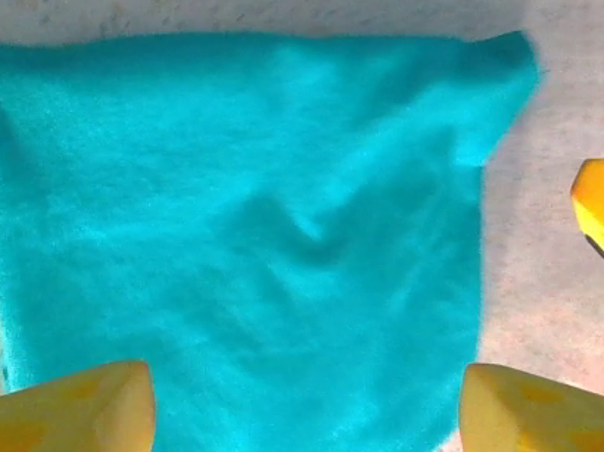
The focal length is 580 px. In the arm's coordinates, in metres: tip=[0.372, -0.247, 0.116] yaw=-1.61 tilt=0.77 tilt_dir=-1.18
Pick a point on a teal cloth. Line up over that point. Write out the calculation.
Teal cloth: pixel (240, 212)
Spot straight below the gripper: (107, 270)
Gap right in the picture ≈ 0.042 m
Gap up in the picture ≈ 0.010 m
Picture right, in the arm's axes = (cos(yaw), sin(yaw)) = (cos(-1.61), sin(-1.61)) = (-0.039, -0.999)
Picture up, in the arm's axes = (-sin(yaw), cos(yaw)) = (0.999, -0.039)
Move = gap right * picture right + gap up * picture up = 0.042 * (-0.039, -0.999) + 0.010 * (0.999, -0.039) = (0.008, -0.042) m
New position = tip + move = (0.372, -0.247) + (0.008, -0.042) = (0.380, -0.289) m
Distance to move = sqrt(0.008^2 + (-0.042)^2) = 0.043 m
Lined up to begin with (within 0.02 m)? 0.043 >= 0.02, so no
